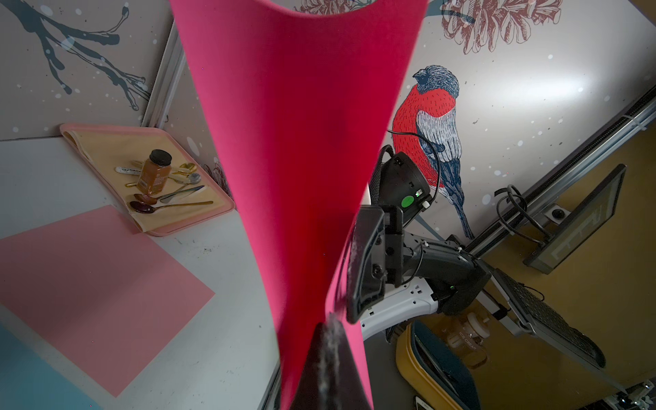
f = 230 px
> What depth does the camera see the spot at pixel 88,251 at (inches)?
16.6 inches.
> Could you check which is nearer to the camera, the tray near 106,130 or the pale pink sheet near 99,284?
The pale pink sheet.
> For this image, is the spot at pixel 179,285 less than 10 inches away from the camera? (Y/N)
N.
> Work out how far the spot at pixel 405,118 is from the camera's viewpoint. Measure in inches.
24.3 inches.
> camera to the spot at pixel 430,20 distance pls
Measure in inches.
21.2 inches.
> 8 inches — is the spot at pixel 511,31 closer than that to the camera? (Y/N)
N.
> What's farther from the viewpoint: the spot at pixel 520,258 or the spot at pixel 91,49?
The spot at pixel 520,258.
